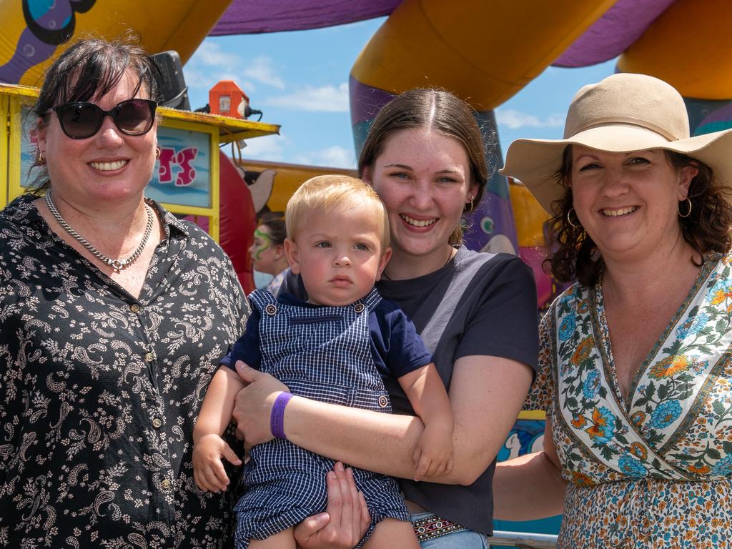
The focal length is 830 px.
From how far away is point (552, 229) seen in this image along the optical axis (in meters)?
2.76

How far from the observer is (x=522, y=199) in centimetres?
916

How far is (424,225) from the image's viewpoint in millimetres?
2334

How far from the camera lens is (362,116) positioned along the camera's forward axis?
290 inches

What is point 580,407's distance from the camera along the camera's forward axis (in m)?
2.37

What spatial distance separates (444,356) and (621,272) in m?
0.62

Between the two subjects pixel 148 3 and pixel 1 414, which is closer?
pixel 1 414

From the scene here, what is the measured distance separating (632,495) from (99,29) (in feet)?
14.1

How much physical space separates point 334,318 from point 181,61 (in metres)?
4.12

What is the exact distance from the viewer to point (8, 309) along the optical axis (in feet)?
6.52

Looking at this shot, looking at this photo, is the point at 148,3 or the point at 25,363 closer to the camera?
the point at 25,363

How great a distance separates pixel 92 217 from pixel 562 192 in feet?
4.81

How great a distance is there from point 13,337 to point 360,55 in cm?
602

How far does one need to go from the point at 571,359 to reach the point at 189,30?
410 centimetres

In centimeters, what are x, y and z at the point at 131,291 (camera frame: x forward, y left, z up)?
(218, 61, -4)

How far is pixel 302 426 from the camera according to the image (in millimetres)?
2055

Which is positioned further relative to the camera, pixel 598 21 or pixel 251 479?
pixel 598 21

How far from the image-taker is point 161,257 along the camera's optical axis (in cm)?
229

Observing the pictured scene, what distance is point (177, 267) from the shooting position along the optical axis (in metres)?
2.31

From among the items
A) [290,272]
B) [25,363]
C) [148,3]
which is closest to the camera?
[25,363]

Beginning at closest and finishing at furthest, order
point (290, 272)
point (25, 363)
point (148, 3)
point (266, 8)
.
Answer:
point (25, 363)
point (290, 272)
point (148, 3)
point (266, 8)

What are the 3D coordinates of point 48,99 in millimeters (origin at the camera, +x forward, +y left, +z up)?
(2176, 830, 456)

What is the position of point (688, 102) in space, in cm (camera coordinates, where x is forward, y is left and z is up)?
(814, -315, 168)
